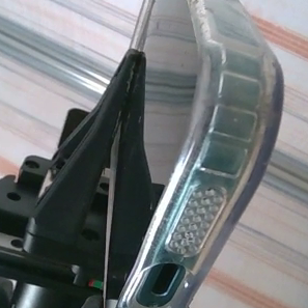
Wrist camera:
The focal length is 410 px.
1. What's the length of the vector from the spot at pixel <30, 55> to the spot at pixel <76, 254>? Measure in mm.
Approximately 787 mm.
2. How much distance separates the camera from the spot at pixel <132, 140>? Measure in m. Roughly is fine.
It's roughly 0.14 m from the lens.
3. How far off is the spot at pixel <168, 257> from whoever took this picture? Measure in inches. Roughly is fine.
That's 3 in.
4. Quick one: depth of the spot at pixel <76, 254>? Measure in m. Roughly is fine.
It's 0.16 m away.
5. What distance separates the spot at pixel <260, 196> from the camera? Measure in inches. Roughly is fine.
I'd say 32 in.
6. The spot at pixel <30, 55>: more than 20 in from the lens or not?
Yes.
